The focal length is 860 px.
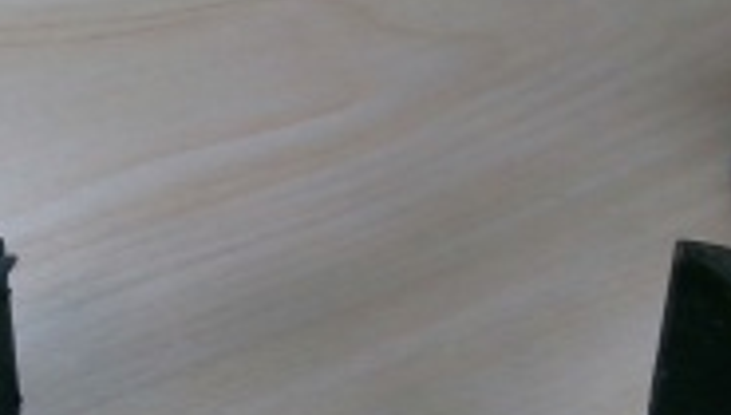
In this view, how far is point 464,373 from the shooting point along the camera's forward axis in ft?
0.43

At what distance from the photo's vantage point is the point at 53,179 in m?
0.14

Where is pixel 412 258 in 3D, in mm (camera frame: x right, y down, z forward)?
(7, 8, 141)

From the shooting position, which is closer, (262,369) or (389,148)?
(262,369)

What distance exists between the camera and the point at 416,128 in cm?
15.6

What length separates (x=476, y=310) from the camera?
0.14m

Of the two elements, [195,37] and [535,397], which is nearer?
[535,397]

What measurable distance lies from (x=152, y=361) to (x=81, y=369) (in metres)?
0.01

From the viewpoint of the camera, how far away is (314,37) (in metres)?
0.16

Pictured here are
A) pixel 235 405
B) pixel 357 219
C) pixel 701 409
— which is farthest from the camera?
pixel 357 219

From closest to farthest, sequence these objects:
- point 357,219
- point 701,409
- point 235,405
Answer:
point 701,409
point 235,405
point 357,219

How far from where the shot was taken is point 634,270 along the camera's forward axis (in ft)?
0.49

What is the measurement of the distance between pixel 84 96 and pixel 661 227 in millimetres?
102

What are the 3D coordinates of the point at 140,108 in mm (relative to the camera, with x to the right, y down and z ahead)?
(-39, -17, 146)

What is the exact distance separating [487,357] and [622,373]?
0.02 meters

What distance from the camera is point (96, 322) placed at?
0.409 feet

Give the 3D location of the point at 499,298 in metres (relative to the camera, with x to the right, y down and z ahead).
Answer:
(0.021, 0.015, 0.141)

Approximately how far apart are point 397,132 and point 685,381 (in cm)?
7.3

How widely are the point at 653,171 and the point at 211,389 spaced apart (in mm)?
89

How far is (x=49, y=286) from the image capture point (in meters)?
0.13

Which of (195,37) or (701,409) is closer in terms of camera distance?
(701,409)

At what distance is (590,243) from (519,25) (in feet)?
0.16

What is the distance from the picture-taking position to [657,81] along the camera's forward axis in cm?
17.3
